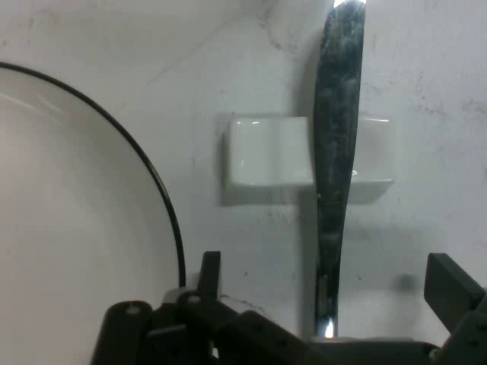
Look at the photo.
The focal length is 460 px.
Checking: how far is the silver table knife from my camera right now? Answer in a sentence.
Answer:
That's 18.7 centimeters.
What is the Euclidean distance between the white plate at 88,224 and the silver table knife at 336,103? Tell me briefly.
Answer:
Best guess: 11.5 centimeters.
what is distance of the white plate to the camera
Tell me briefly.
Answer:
Estimated at 19.5 centimeters.
